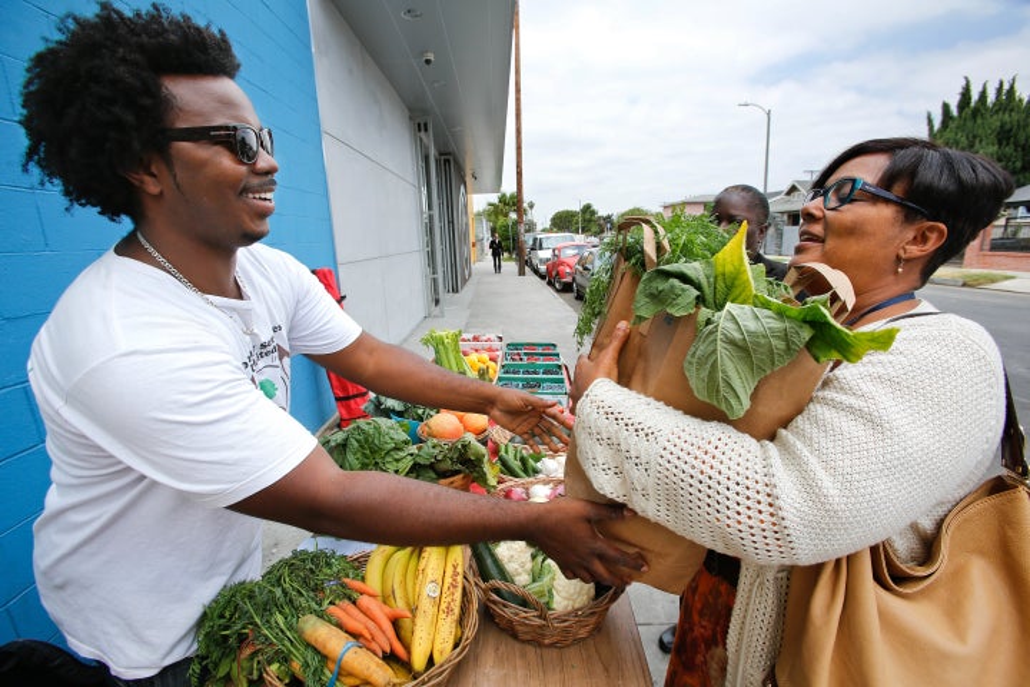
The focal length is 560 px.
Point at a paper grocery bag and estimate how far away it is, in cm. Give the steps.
Location: (640, 536)
Edge pixels: (565, 468), (688, 580)
Size in pixels = √((688 - 565)² + (580 - 468)²) = 166 px
Real size ≈ 20.5 cm
Depth = focal length × real size / size in pixels = 560 × 20.5 / 166 = 69.2 cm
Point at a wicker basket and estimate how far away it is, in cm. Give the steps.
Location: (537, 611)
Edge pixels: (492, 494), (567, 646)
Size in pixels = √((567 - 492)² + (646 - 494)²) = 169 px
Real size ≈ 24.2 cm
Depth = focal length × real size / size in pixels = 560 × 24.2 / 169 = 80.2 cm
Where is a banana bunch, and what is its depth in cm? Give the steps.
Location: (421, 596)
Edge pixels: (406, 547), (441, 661)
Size in pixels = √((441 - 406)² + (661 - 547)²) = 119 px
Real size ≈ 16.8 cm
Depth = focal length × real size / size in pixels = 560 × 16.8 / 119 = 79.1 cm
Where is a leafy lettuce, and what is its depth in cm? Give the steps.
Location: (746, 324)
Edge pixels: (637, 295), (886, 349)
Size in pixels = √((886 - 637)² + (349 - 295)²) = 255 px
Real size ≈ 25.2 cm
Depth = focal length × real size / size in pixels = 560 × 25.2 / 255 = 55.3 cm
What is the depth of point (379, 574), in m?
0.817
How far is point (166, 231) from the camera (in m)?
0.697
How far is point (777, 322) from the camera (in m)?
0.544
